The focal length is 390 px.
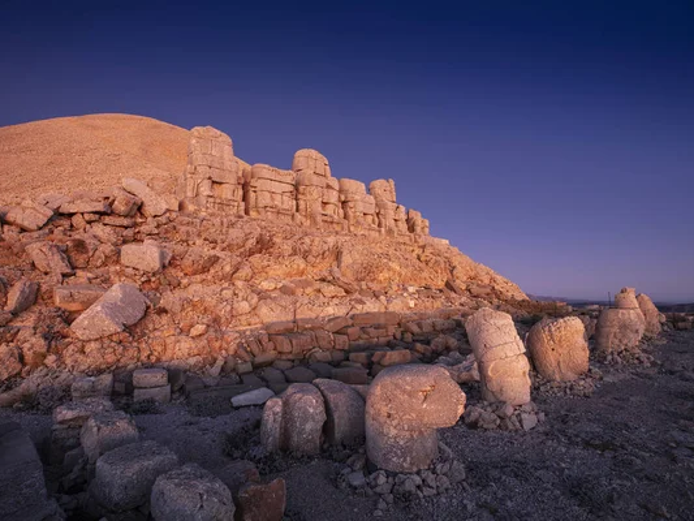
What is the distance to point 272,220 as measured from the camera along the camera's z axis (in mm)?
14395

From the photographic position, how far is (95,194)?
1048 cm

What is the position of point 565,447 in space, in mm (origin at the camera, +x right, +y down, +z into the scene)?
(2978, 2546, 5348)

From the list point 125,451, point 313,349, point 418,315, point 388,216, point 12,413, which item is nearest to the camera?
point 125,451

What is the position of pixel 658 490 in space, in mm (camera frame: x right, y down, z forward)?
(3450, 2550, 4378)

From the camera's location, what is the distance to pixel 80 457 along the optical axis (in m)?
4.53

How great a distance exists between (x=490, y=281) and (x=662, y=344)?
8.39 meters

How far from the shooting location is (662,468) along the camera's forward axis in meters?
4.82

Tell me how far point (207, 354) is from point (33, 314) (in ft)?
11.3

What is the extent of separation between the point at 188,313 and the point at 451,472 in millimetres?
6871

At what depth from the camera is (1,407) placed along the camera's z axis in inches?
242

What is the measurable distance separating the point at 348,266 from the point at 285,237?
7.69 ft

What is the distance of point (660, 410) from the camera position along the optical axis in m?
6.57

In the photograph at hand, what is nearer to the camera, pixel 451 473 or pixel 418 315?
pixel 451 473

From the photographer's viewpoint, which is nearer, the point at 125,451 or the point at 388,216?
the point at 125,451

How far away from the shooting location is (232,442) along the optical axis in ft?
18.2

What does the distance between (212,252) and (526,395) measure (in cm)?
834

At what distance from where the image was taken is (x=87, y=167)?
2197 centimetres

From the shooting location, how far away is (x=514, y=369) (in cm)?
652

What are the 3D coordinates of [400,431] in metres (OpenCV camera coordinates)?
(0.61, 1.97, 4.47)

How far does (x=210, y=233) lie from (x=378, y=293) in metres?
5.65

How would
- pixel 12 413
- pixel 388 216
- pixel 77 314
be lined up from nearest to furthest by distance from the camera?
pixel 12 413
pixel 77 314
pixel 388 216

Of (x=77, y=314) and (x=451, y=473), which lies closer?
(x=451, y=473)
